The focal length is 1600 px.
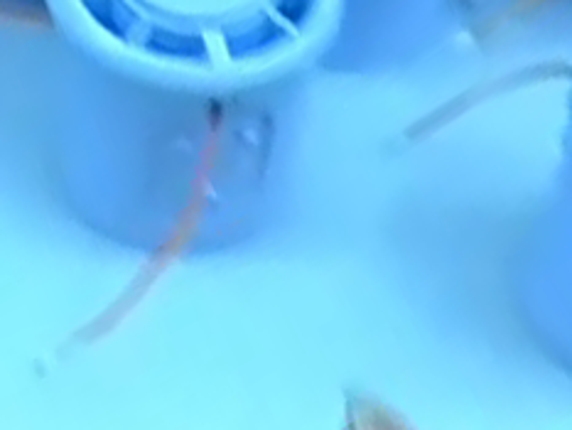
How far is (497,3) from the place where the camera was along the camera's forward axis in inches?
15.63

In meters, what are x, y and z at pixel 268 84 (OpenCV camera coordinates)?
(-0.003, -0.025, 0.307)

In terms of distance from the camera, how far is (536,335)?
13.14 inches

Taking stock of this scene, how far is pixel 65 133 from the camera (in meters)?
0.340

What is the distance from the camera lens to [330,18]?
31.1 centimetres

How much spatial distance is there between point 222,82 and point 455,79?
0.271 feet

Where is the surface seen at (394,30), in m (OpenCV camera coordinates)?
(0.025, -0.042, 0.373)

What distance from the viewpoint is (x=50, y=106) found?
0.344 meters

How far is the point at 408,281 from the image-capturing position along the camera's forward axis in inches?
13.35

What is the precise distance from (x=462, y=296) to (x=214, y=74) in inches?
3.14

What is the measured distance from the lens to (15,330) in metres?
0.316

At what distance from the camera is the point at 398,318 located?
1.101ft

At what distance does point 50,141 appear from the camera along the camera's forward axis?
0.340m

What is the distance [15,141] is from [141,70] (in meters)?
0.054

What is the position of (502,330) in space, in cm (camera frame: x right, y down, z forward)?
(4.5, 2.4, 33.9)

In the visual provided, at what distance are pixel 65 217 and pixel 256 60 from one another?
0.056 metres

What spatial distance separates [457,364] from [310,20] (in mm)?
80
